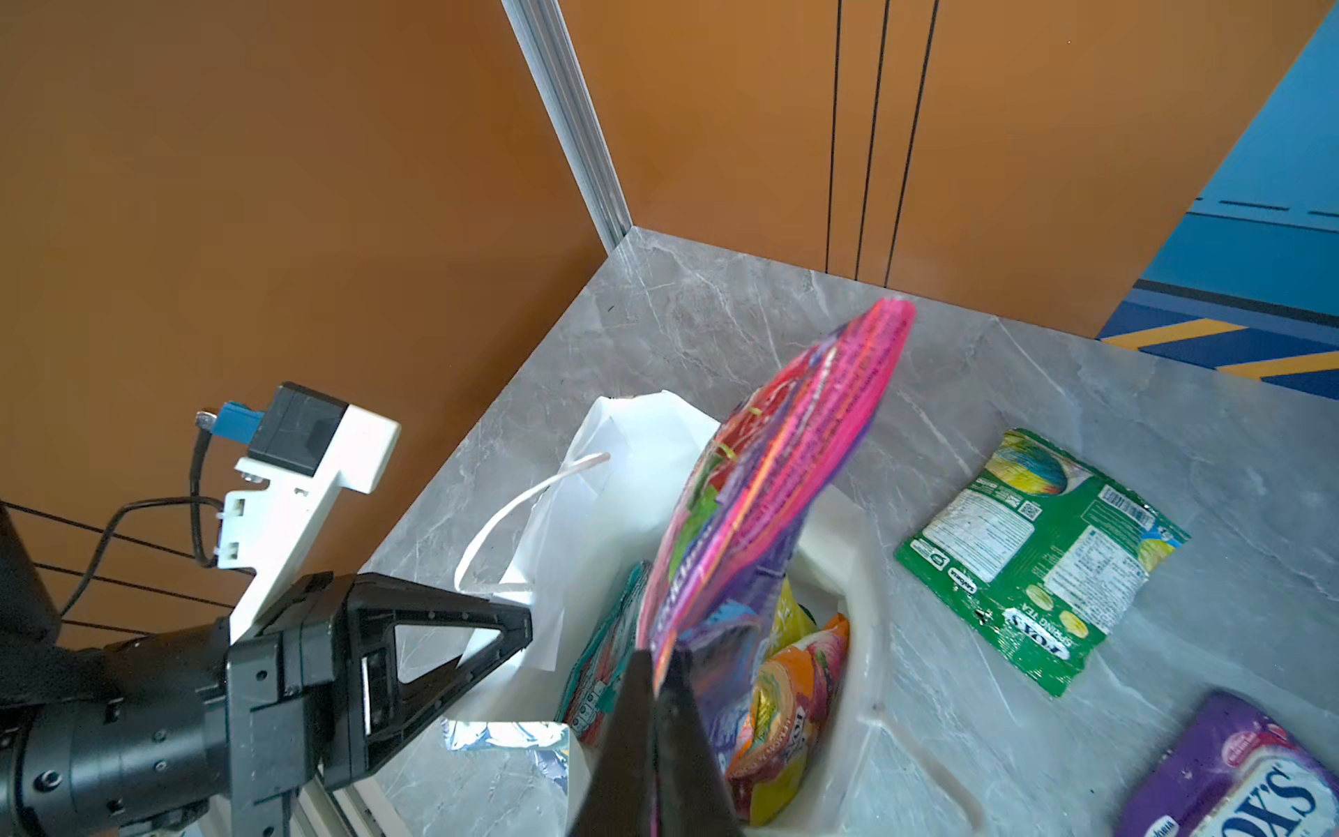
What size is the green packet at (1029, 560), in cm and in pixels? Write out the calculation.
Actual size ≈ 15.9 cm
Edges: (974, 627), (1102, 473)
Size in pixels = √((1102 - 974)² + (627 - 473)²) = 200 px
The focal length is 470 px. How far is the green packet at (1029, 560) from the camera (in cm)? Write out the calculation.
Distance from the camera = focal length × actual size / size in pixels = 470 × 15.9 / 200 = 37.4 cm
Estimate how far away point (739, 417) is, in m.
0.113
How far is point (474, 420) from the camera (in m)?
0.676
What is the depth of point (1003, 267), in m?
0.472
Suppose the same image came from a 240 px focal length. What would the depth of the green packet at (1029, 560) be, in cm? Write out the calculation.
Distance from the camera = focal length × actual size / size in pixels = 240 × 15.9 / 200 = 19.1 cm
